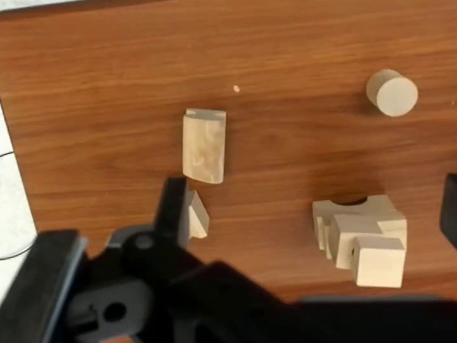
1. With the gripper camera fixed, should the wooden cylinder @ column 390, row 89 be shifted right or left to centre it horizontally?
left
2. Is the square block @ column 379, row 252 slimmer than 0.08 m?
yes
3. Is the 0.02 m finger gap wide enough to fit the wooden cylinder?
no
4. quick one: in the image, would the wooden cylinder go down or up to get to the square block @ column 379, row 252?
down
